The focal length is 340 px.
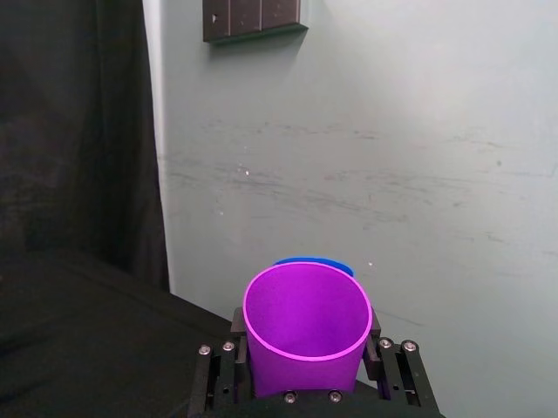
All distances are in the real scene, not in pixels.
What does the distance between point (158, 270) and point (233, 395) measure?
965 mm

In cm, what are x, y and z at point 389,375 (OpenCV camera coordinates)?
(4.2, 6.3, 12.8)

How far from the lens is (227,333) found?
484 mm

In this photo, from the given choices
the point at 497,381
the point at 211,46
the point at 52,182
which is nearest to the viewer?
the point at 497,381

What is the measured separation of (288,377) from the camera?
122 mm

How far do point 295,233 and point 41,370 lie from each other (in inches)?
19.57

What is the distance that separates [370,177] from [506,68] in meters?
0.257

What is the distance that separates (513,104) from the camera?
1.587ft

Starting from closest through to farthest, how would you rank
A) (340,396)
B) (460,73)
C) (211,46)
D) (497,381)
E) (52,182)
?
(340,396)
(460,73)
(497,381)
(52,182)
(211,46)

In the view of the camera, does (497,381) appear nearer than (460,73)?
No

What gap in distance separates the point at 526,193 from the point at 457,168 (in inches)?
3.90

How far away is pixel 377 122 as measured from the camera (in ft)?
1.995

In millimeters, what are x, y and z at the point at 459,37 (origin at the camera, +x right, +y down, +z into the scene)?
(272, -259, 511)

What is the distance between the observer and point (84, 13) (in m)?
0.743

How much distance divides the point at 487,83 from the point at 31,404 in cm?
69.3

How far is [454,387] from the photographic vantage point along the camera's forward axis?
1.972ft

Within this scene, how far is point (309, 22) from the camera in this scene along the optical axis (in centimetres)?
65.6

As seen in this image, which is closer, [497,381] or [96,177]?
[497,381]

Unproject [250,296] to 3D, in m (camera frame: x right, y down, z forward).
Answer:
(-0.012, 0.039, 0.152)

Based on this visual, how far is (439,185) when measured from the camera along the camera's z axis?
56.0cm

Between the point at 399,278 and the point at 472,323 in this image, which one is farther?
the point at 399,278

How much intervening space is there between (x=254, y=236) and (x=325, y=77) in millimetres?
395

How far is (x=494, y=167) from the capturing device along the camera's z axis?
0.509 m
